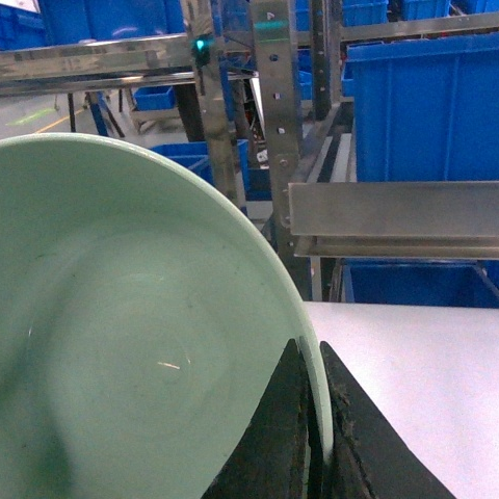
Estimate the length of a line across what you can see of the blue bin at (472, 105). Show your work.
Physical span ~ 15.4 cm
Edge pixels: (470, 37), (475, 179)
Span in pixels = sqrt((475 - 470)**2 + (179 - 37)**2) = 142 px
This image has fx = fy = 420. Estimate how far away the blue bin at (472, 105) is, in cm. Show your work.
Depth = focal length * physical span / span in pixels = 420 * 15.4 / 142 = 45.5 cm
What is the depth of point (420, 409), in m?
0.463
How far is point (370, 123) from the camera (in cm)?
48.8
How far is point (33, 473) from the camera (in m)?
0.127
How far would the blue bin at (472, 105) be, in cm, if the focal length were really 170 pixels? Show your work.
Depth = focal length * physical span / span in pixels = 170 * 15.4 / 142 = 18.4 cm
